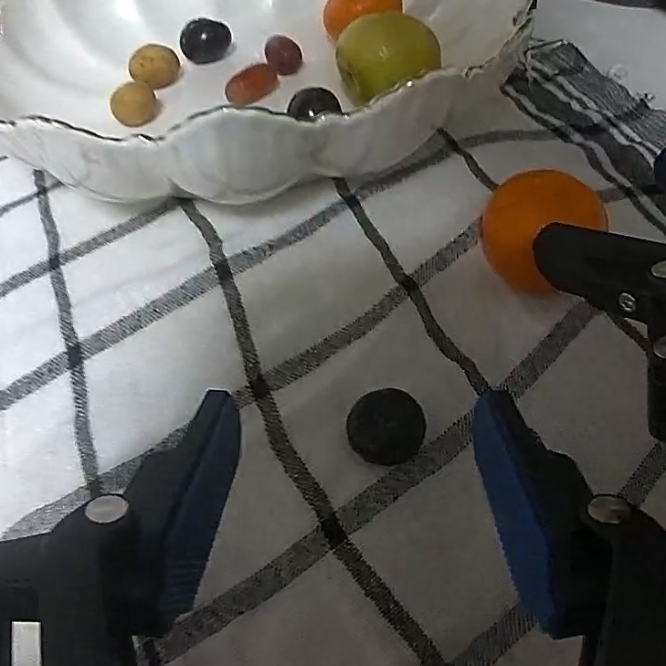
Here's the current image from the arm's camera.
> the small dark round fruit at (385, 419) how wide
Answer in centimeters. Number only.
2.2
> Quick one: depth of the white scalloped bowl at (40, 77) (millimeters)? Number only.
260
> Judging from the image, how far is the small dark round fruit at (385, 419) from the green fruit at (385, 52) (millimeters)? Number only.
154
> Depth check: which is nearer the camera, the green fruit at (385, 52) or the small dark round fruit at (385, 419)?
small dark round fruit
